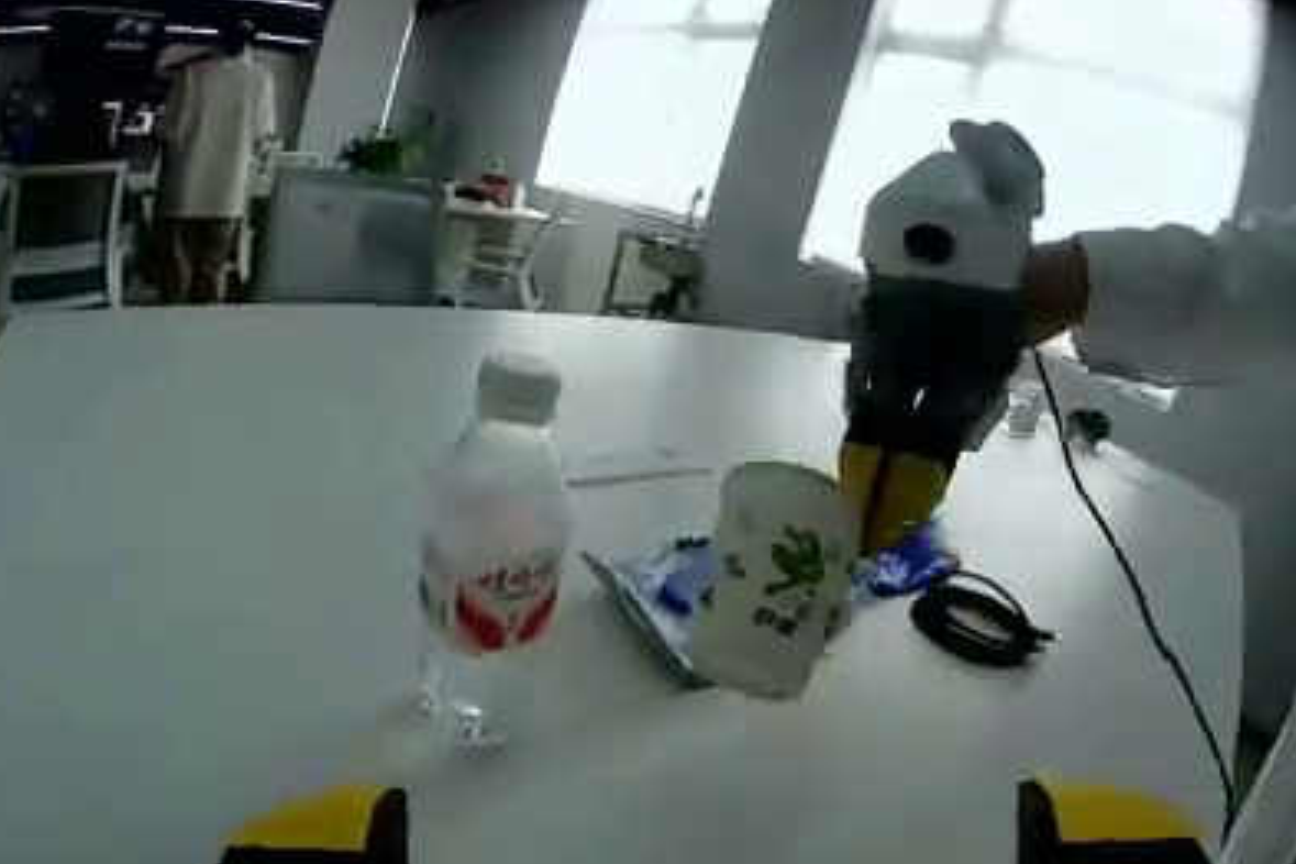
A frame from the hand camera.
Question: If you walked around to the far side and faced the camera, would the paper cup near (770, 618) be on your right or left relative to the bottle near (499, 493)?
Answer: left

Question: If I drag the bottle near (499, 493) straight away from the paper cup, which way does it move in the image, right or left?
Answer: left

